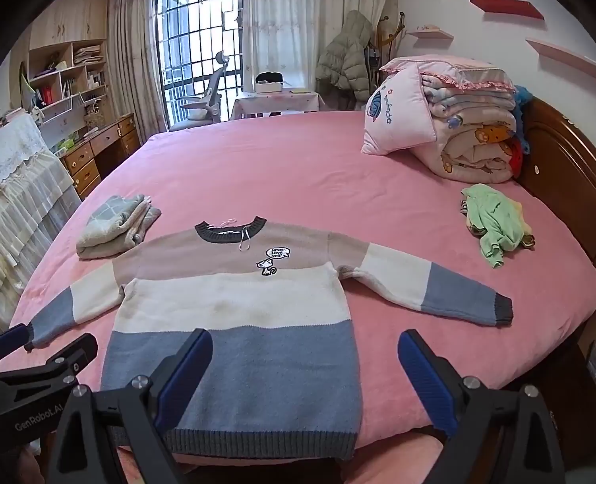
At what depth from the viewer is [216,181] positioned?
2.542ft

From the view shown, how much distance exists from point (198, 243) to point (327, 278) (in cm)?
30.3

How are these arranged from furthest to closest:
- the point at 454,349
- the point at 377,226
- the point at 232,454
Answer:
the point at 377,226
the point at 454,349
the point at 232,454

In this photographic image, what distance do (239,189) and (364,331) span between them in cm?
55.6

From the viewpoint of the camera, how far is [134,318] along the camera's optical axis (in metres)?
0.37

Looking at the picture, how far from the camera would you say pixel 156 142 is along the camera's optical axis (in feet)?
4.13

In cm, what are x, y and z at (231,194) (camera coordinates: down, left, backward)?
(-14.5, 19.9, -70.4)

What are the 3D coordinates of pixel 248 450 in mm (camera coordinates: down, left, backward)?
(264, 67, -220)

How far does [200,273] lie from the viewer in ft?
1.50

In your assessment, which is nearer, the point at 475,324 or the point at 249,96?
the point at 475,324

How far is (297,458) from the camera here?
0.23 metres

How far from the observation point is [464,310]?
37.3cm

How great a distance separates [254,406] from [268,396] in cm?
2.4

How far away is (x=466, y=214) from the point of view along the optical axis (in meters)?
0.64

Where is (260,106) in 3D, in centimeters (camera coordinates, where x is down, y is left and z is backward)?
(-107.6, 30.4, -169.5)

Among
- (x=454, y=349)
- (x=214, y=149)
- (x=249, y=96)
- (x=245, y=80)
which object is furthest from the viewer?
(x=245, y=80)

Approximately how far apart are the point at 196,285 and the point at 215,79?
211.0cm

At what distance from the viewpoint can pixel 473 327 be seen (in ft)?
1.14

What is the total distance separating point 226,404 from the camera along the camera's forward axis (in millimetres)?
267

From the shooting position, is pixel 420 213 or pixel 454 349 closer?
pixel 454 349

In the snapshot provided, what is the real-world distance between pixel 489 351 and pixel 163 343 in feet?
1.90

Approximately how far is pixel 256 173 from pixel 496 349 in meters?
0.84

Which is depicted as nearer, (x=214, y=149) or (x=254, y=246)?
(x=254, y=246)
